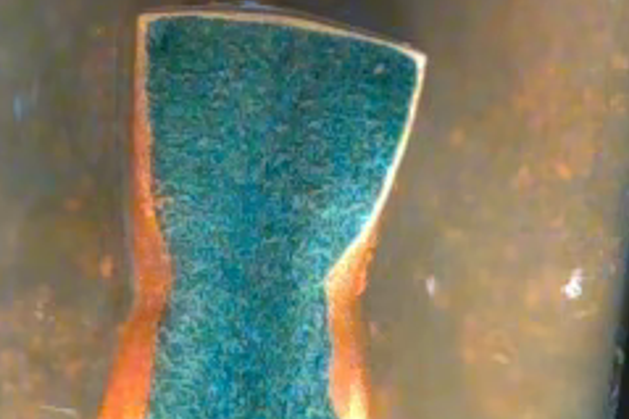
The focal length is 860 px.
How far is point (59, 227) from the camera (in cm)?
17.8
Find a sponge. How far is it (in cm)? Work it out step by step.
Location: (275, 96)
Edges: (132, 245), (365, 270)
Span in pixels = sqrt((365 - 132)^2 + (270 - 245)^2) = 234 px
Physical span ≈ 4.3 cm
Depth = focal length * physical span / span in pixels = 860 * 4.3 / 234 = 15.8 cm
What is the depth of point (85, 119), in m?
0.177
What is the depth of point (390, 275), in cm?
18.6
